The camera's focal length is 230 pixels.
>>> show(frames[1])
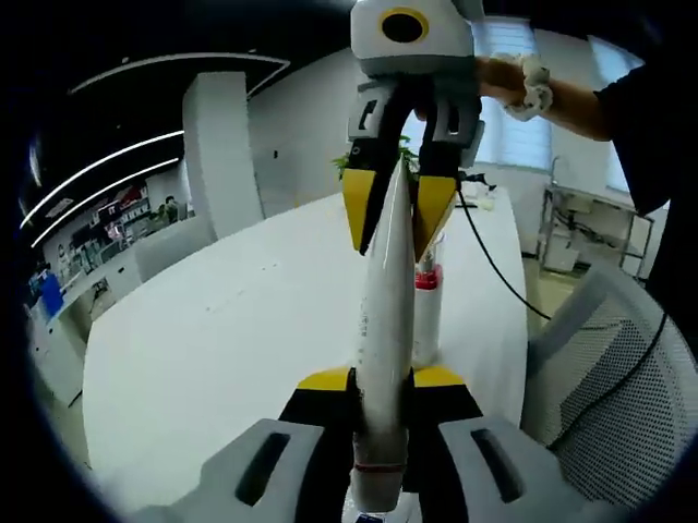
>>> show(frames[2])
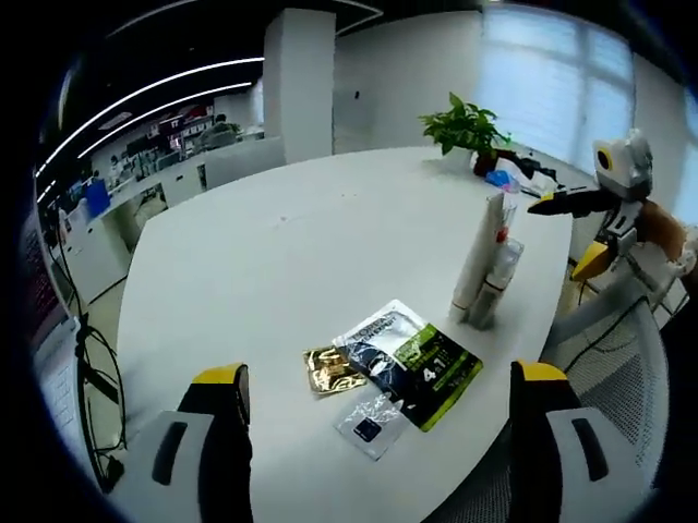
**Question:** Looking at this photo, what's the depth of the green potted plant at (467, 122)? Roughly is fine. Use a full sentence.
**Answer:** Measured from the camera, the green potted plant at (467, 122) is 0.80 meters away.

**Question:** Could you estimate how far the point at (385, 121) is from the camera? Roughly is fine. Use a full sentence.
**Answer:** The distance from the camera to the point at (385, 121) is 2.43 meters.

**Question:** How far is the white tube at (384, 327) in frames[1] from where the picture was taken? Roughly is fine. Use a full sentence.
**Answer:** Seen from the camera, the white tube at (384, 327) in frames[1] lies at a depth of 0.09 meters.

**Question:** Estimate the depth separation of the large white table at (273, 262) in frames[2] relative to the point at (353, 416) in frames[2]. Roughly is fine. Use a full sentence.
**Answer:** The difference in camera distance, the large white table at (273, 262) in frames[2] minus the point at (353, 416) in frames[2], is 0.20 meters.

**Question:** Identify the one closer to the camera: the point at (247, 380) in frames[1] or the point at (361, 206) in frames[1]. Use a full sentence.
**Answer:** Between the point at (247, 380) in frames[1] and the point at (361, 206) in frames[1], the one more in the foreground is the point at (361, 206) in frames[1].

